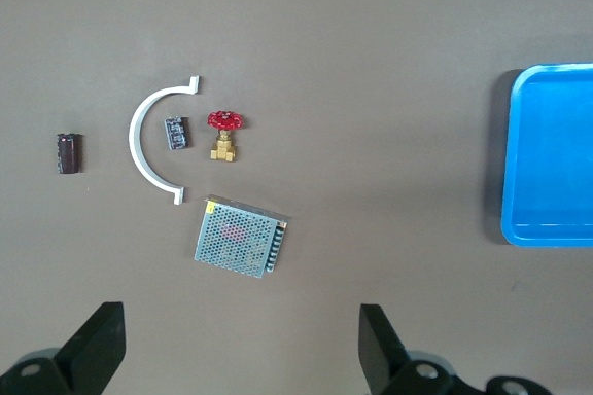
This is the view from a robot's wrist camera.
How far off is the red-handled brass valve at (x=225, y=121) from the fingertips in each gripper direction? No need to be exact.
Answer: 5 centimeters to the left / 10 centimeters up / 42 centimeters forward.
